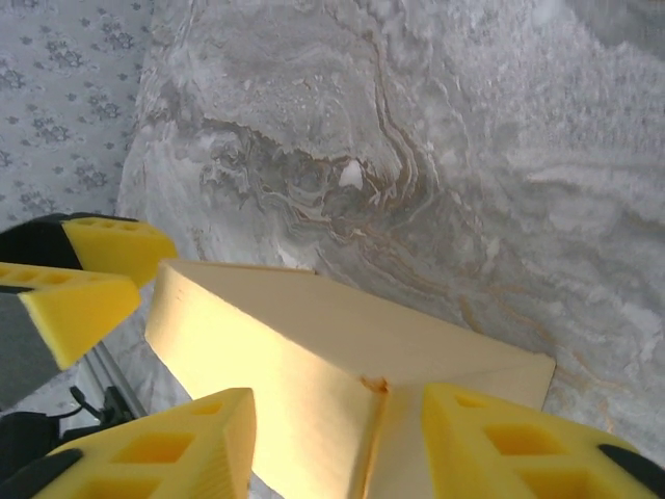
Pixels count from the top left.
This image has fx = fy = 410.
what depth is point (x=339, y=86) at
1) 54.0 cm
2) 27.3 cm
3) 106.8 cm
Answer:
2
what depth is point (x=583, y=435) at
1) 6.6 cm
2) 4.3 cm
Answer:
1
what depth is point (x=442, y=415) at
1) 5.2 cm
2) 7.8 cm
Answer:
2
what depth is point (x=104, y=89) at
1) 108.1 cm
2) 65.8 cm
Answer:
2
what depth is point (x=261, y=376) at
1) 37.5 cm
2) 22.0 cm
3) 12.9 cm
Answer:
3
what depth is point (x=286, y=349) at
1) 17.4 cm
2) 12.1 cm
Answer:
2
